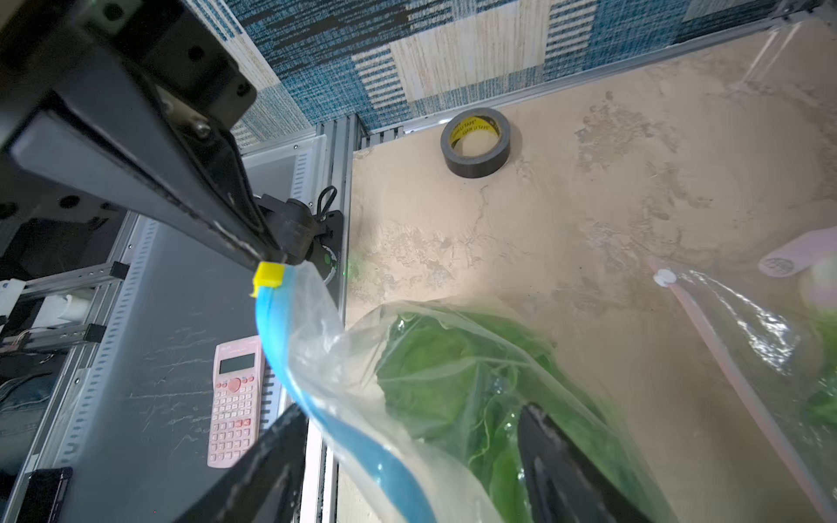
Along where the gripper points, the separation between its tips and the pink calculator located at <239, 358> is 10.4 inches.
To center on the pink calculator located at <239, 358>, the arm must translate left.
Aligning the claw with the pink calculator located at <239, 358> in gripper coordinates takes 10.3 inches left and 9.0 inches down.
